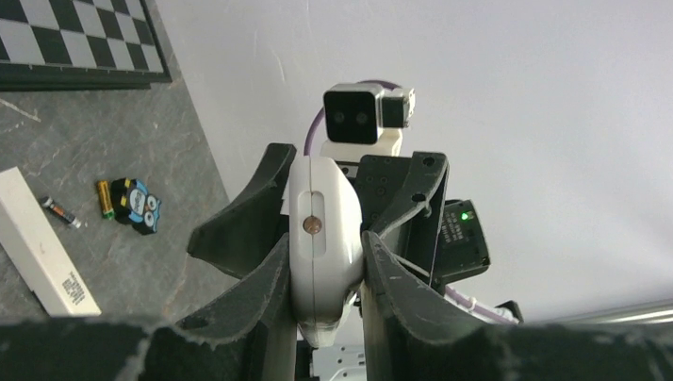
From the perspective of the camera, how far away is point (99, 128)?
472 millimetres

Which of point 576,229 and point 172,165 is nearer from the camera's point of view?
point 172,165

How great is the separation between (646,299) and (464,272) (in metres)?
0.756

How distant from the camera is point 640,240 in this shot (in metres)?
0.794

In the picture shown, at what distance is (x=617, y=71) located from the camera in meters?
0.701

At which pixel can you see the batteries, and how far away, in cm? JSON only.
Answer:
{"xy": [59, 211], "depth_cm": 38.2}

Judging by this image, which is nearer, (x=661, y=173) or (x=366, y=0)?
(x=366, y=0)

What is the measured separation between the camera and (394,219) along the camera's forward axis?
0.210m

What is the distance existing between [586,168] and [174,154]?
0.727m

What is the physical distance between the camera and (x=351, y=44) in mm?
715

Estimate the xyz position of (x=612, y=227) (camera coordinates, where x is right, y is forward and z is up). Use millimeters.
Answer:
(536, 788, -72)

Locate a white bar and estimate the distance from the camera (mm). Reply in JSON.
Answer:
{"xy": [24, 239], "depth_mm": 323}

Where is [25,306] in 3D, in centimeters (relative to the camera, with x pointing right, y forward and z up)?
(-25.9, 33.5, -9.6)

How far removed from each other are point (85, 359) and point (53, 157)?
0.452 meters

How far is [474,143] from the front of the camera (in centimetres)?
75.2

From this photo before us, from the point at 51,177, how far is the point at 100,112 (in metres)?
0.120

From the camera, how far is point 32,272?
334 mm

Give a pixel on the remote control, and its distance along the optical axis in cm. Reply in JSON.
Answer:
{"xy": [323, 215], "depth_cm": 11.2}

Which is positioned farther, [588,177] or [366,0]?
[588,177]

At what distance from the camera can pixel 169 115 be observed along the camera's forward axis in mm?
634
